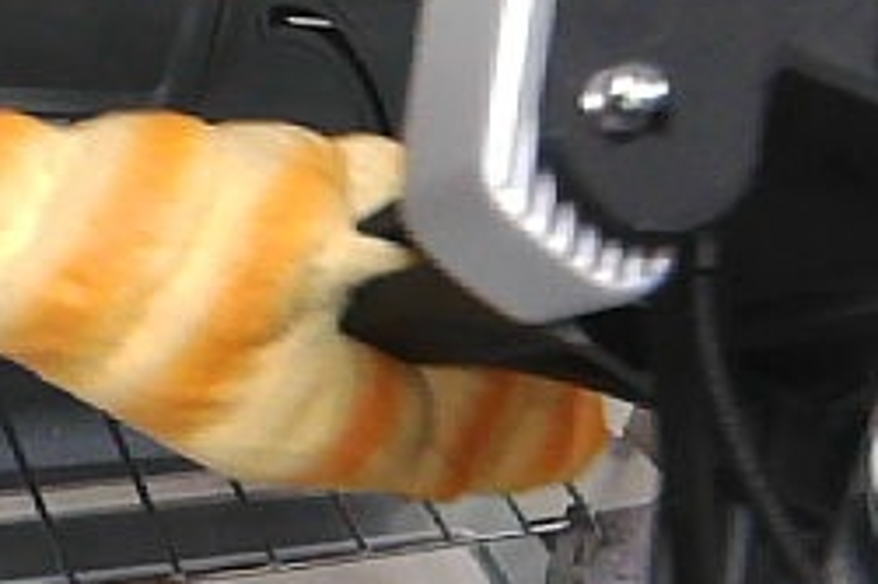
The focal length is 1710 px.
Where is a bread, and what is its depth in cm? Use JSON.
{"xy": [166, 264], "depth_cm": 28.7}
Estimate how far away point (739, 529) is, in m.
0.223
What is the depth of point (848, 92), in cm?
19.6
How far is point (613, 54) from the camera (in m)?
0.175
